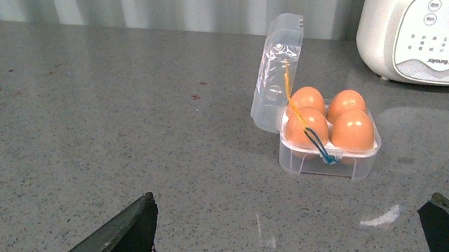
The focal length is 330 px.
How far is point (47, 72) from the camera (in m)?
0.511
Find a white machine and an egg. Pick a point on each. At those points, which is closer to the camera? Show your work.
White machine: at (436, 21), depth ~ 44.5 cm
Egg: at (347, 99), depth ~ 34.0 cm
Compare the depths: 34.0 < 44.5
Closer to the camera: egg
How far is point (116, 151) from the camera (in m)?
0.342
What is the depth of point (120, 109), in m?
0.421
